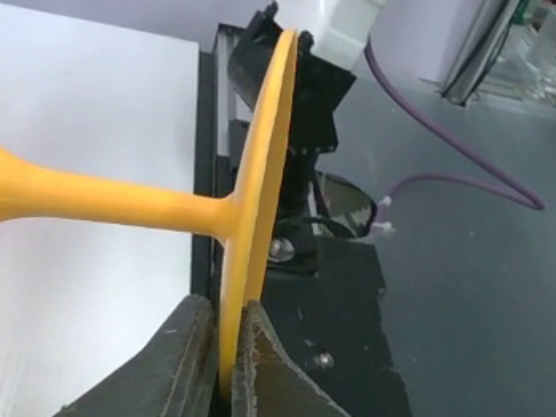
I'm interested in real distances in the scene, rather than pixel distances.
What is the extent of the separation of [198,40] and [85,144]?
0.967 feet

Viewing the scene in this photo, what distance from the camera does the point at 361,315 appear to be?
0.522 meters

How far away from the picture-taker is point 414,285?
569 millimetres

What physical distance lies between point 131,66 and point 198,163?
167mm

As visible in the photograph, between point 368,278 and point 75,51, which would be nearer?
point 368,278

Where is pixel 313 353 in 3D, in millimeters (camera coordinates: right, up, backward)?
(24, -101, -478)

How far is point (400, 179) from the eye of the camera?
685 mm

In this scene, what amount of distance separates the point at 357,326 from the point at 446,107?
41.8 centimetres

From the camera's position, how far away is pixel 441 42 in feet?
2.813

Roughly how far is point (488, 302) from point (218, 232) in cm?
48.3

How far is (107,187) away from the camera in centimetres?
13.7

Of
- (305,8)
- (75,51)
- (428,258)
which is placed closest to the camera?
(305,8)

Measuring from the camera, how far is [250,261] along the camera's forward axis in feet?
0.436

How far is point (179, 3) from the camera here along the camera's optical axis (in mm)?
810

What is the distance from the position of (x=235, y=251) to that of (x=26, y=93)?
55.7 centimetres

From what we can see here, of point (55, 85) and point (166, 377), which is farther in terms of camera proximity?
point (55, 85)

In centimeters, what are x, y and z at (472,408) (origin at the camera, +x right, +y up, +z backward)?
(13.4, -13.9, -48.2)

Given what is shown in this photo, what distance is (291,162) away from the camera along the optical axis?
0.540 m

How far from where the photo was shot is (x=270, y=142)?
5.26 inches

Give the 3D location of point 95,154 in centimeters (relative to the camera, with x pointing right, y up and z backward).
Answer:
(-15.8, 4.6, -59.0)

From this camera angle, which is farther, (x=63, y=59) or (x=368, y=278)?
(x=63, y=59)

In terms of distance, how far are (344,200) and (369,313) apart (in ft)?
0.438

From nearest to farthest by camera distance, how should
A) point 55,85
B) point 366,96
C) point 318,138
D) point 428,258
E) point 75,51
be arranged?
point 318,138, point 428,258, point 55,85, point 75,51, point 366,96
